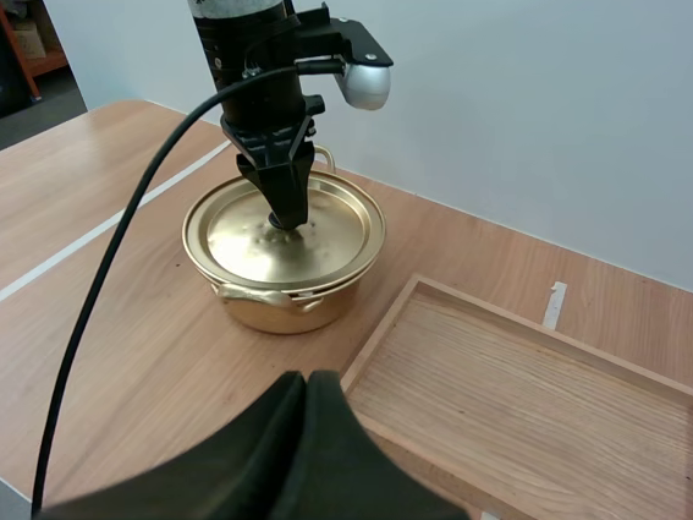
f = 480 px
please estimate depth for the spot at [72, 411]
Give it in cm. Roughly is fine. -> 35
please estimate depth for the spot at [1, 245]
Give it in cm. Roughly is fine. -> 48
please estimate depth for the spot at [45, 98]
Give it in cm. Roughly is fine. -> 231
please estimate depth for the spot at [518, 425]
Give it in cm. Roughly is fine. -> 35
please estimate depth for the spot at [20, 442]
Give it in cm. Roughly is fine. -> 34
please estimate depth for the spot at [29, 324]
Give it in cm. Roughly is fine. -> 41
